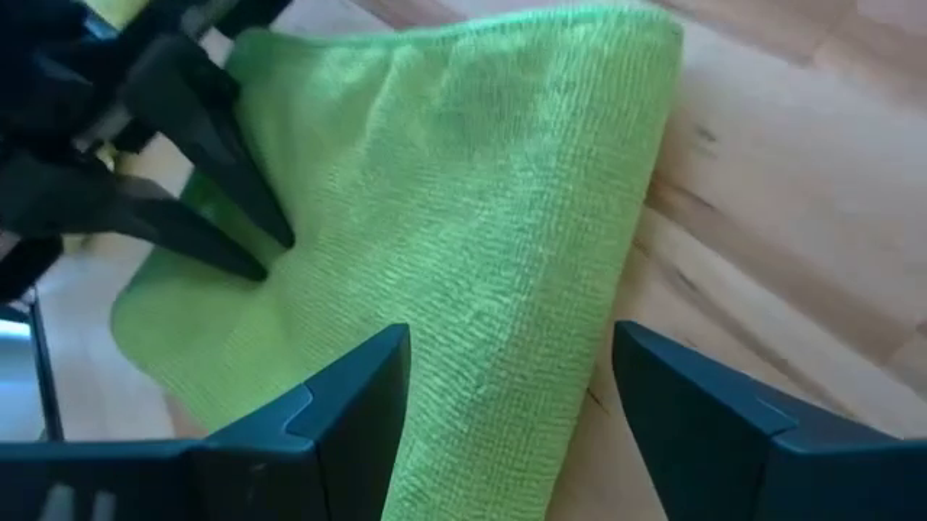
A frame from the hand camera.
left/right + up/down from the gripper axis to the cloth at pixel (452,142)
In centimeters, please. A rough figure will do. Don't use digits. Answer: Two centimetres to the left and four centimetres up.
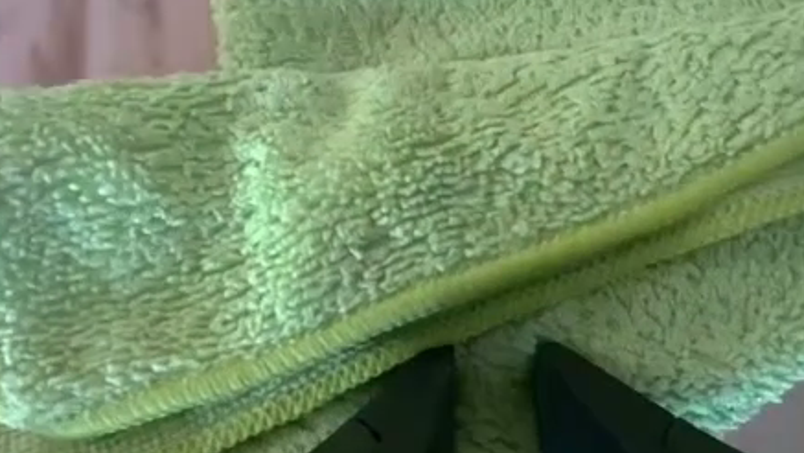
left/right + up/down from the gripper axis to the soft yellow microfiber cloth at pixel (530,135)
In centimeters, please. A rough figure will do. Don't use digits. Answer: One centimetre to the right and four centimetres up.
